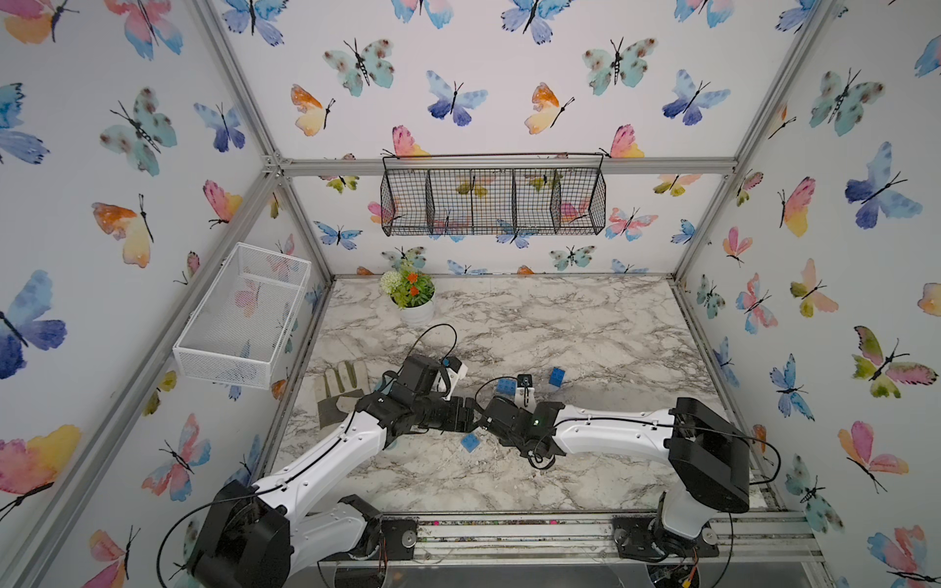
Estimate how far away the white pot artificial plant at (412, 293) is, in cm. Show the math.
Opposite edges: (393, 305), (430, 281)
Real size ≈ 11.5 cm
Size in the image = √((430 − 393)² + (305 − 281)²) = 44 px
Focal length ≈ 370 px
Distance = focal length × real size / size in the image = 370 × 11.5 / 44 = 96.7 cm
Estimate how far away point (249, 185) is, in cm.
88.6
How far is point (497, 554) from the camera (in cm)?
74.2
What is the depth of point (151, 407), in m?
0.632
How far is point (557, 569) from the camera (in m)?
0.725
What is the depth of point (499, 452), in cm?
87.1
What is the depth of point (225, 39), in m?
0.748
